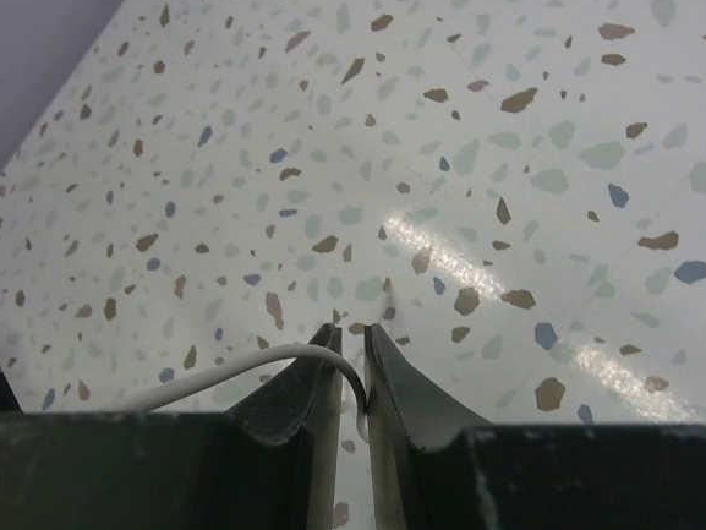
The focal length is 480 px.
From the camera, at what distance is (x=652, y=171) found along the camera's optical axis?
0.273 metres

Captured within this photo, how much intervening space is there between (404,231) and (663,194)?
15.3 cm

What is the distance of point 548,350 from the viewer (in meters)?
0.269

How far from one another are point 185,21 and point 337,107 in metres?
0.236

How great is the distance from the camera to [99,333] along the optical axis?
1.386 ft

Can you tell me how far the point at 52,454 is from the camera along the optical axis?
1.26 inches

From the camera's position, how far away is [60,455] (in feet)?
0.105

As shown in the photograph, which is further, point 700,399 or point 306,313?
point 306,313

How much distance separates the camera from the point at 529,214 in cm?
29.6

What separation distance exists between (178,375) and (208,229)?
0.120 metres

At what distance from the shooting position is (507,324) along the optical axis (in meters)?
0.283

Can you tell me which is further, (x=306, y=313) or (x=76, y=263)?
(x=76, y=263)

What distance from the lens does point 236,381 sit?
347 mm

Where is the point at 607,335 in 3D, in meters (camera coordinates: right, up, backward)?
(0.139, -0.039, -0.259)

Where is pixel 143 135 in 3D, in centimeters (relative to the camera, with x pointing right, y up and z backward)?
(-20.6, 12.8, -47.6)

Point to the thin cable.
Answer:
[250,365]

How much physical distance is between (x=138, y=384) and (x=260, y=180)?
0.632 feet
